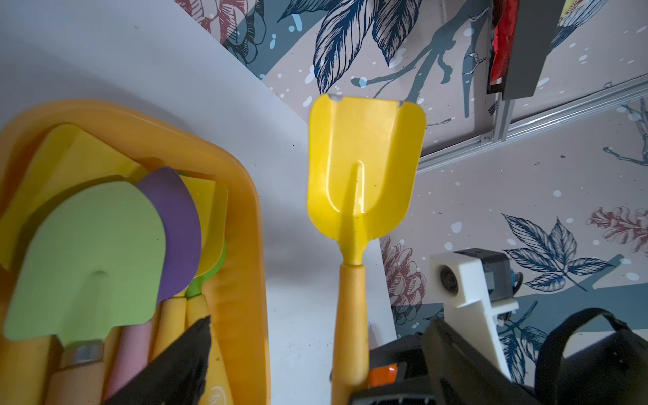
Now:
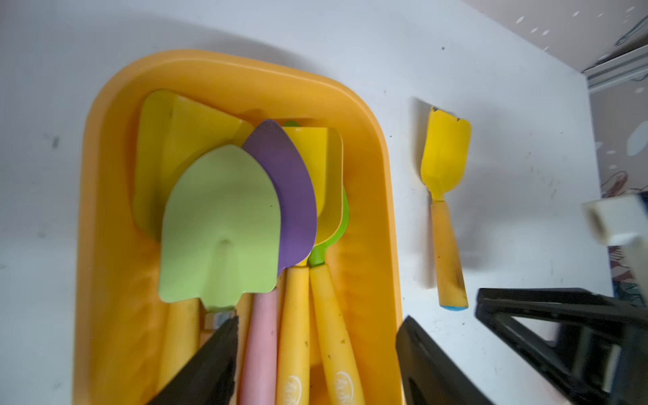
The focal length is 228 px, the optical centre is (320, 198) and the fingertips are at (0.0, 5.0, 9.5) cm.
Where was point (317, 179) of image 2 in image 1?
[203, 220]
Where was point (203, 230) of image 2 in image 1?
[76, 259]
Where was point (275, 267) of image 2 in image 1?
[154, 298]
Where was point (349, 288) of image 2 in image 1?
[222, 317]
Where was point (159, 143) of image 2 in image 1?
[49, 167]
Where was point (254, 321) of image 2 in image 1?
[121, 353]
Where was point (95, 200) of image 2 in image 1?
out of view
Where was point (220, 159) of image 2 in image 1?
[110, 191]
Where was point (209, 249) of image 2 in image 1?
[79, 280]
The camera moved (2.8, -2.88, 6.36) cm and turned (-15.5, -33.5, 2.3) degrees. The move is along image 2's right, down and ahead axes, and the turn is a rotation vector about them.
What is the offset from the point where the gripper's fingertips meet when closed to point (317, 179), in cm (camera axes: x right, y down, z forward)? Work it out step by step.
Same point in image 1: (203, 220)
Lens distortion: small
Without the rotation = (203, 220) rotated by (15.5, 33.5, -2.3) degrees = (345, 159)
Shift in x = 345 − 317 = 28 px
Pixels from centre = 345 − 320 = 25 px
Depth = (focal length × move right − pixels from centre × move ahead) / shift = (228 × 2.8 − 25 × 6.36) / 28 = (638.4 − 159) / 28 = 479.4 / 28 = 17.1 cm
Right of the camera = (x − centre x) × depth / focal length = (317 − 320) × 17.1 / 228 = -0.2 cm
Down from the camera = (y − centre y) × depth / focal length = (179 − 198) × 17.1 / 228 = -1.4 cm
Offset = (right, down, depth) − fingertips = (-0.2, -1.4, 17.1) − (0.0, 5.0, 9.5) = (-0.2, -6.4, 7.6) cm
Would closing now pinch that exact spot? no
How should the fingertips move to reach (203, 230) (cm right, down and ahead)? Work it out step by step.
Same point in image 1: (76, 259)
Lens distortion: small
Without the rotation = (76, 259) rotated by (15.5, 33.5, -2.3) degrees = (269, 191)
Shift in x = 269 − 203 = 66 px
Pixels from centre = 269 − 320 = -51 px
Depth = (focal length × move right − pixels from centre × move ahead) / shift = (228 × 2.8 − (-51) × 6.36) / 66 = (638.4 − (-324.36)) / 66 = 962.76 / 66 = 14.6 cm
Right of the camera = (x − centre x) × depth / focal length = (203 − 320) × 14.6 / 228 = -7.5 cm
Down from the camera = (y − centre y) × depth / focal length = (230 − 198) × 14.6 / 228 = 2.0 cm
Offset = (right, down, depth) − fingertips = (-7.5, 2.0, 14.6) − (0.0, 5.0, 9.5) = (-7.5, -3.0, 5.1) cm
Would closing now pinch that exact spot? no
